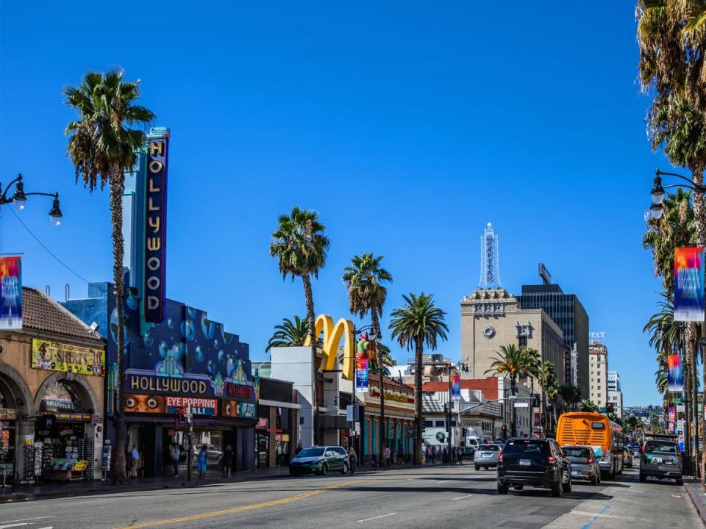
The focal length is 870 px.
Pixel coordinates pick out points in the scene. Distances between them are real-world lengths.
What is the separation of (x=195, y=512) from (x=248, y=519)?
2.29 metres

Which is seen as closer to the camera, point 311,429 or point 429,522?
point 429,522

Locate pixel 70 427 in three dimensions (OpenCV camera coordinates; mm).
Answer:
(-12776, 7379, 39625)

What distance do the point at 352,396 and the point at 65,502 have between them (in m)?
39.4

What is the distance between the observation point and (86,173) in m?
37.2

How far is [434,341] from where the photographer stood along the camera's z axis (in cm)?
7650

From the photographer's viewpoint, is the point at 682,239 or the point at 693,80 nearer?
the point at 693,80

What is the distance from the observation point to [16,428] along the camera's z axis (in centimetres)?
3581

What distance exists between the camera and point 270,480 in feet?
131

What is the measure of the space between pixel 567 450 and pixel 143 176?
24.9m

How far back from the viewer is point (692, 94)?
2322cm

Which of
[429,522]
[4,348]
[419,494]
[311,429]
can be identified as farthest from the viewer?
[311,429]

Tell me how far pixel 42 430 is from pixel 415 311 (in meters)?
42.5

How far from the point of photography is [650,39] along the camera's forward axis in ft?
78.5

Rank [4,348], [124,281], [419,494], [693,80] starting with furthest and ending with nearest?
1. [124,281]
2. [4,348]
3. [419,494]
4. [693,80]

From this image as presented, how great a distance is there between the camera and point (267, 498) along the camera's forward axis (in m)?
25.6

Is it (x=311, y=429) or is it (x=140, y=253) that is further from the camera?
(x=311, y=429)

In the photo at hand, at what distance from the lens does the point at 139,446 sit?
44.4 meters

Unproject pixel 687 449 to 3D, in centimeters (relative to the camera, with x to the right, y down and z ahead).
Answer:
(2368, 1310, 6197)

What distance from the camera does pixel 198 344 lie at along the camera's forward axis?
49.9 m

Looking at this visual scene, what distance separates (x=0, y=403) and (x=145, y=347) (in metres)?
10.1

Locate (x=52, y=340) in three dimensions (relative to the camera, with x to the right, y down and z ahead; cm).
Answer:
(-1303, 330, 3794)

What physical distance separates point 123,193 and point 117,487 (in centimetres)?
1658
